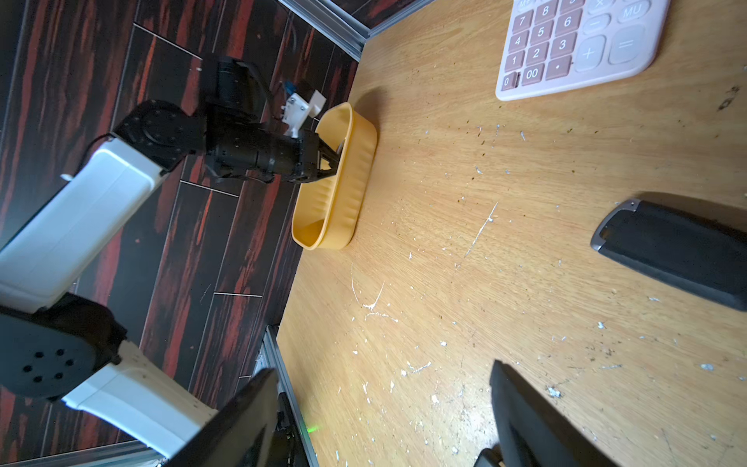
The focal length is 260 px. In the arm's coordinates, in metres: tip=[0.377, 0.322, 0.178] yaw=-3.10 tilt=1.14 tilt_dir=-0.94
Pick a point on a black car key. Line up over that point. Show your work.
Black car key: pixel (686, 250)
Where the gripper would land: (556, 365)
Gap right in the image ≈ 0.084 m
Gap up in the image ≈ 0.059 m
Image right, in the arm's axes = (cos(yaw), sin(yaw)) = (cos(-3.10), sin(-3.10)) = (-0.999, -0.042)
Image up, in the arm's axes = (-sin(yaw), cos(yaw)) = (0.042, -0.999)
Move = gap right * image right + gap up * image up = 0.084 * (-0.999, -0.042) + 0.059 * (0.042, -0.999) = (-0.081, -0.062) m
Target = tip + move = (0.377, 0.322) + (-0.081, -0.062) = (0.296, 0.260) m
Distance to move = sqrt((-0.081)^2 + (-0.062)^2) = 0.102 m
Lined up to begin with (within 0.02 m)? 0.102 >= 0.02, so no
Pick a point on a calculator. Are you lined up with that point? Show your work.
Calculator: pixel (577, 44)
Where the gripper would land: (556, 365)
Gap right in the image ≈ 0.074 m
Gap up in the image ≈ 0.227 m
Image right, in the arm's axes = (cos(yaw), sin(yaw)) = (cos(-3.10), sin(-3.10)) = (-0.999, -0.042)
Image up, in the arm's axes = (-sin(yaw), cos(yaw)) = (0.042, -0.999)
Move = gap right * image right + gap up * image up = 0.074 * (-0.999, -0.042) + 0.227 * (0.042, -0.999) = (-0.064, -0.230) m
Target = tip + move = (0.377, 0.322) + (-0.064, -0.230) = (0.313, 0.092) m
Distance to move = sqrt((-0.064)^2 + (-0.230)^2) = 0.239 m
Lined up (within 0.02 m)? 0.239 >= 0.02, so no
